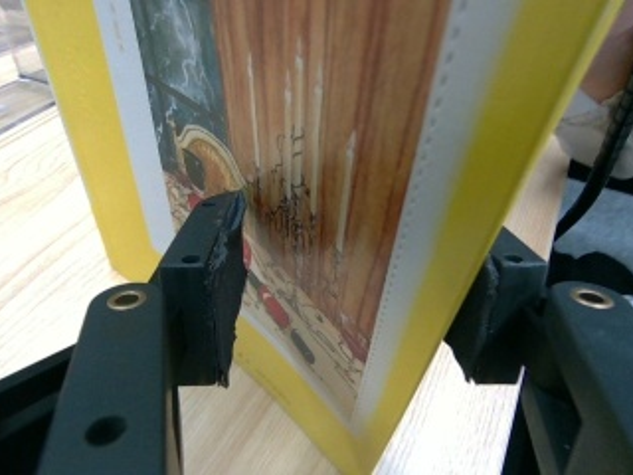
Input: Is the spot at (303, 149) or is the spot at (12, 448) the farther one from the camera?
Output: The spot at (303, 149)
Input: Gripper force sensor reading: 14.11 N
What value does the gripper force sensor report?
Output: The gripper force sensor reports 14.11 N.
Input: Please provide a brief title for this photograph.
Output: Gripper Around an Illustrated Yellow Book
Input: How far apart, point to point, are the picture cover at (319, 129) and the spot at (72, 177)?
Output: 0.213 m
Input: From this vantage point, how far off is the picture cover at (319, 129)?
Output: 0.081 m
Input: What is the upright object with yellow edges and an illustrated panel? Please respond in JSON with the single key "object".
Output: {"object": "book"}
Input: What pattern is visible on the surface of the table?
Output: The table surface has a light wood-grain pattern.
